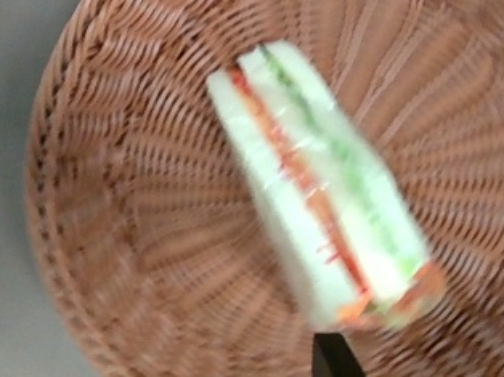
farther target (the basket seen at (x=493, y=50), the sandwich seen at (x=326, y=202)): The basket
